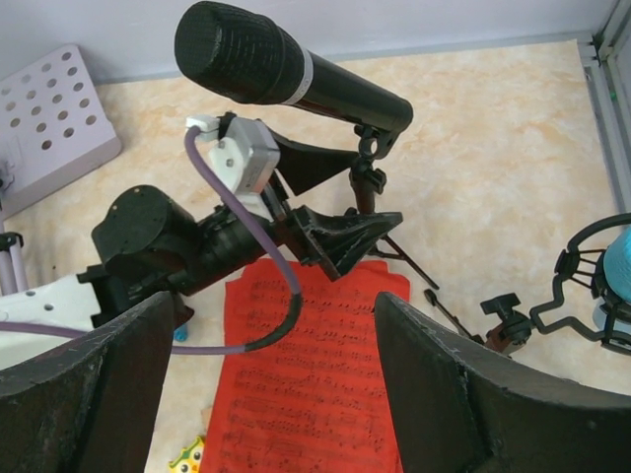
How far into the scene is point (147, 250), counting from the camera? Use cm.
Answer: 30.0 cm
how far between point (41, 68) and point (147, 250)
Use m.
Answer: 0.677 m
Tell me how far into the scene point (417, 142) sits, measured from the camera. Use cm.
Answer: 62.1 cm
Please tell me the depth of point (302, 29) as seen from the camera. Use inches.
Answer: 27.6 in
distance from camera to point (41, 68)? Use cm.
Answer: 75.2 cm
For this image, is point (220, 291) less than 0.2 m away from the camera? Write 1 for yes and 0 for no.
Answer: 0
